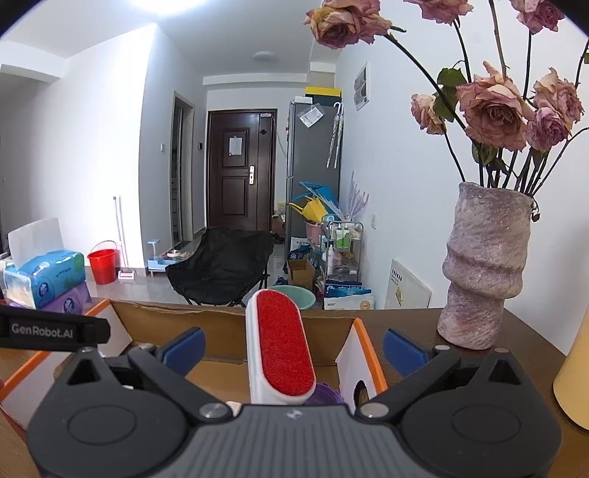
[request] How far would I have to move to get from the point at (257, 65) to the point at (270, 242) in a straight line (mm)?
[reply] Approximately 3300 mm
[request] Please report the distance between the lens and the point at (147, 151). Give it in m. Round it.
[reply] Approximately 2.30 m
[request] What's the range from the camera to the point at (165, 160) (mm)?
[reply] Approximately 2803 mm
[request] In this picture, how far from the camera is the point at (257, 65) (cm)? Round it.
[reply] Approximately 320 cm
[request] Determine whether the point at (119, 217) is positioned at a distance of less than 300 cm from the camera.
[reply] Yes
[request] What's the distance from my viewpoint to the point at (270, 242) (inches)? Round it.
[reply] Approximately 60 in
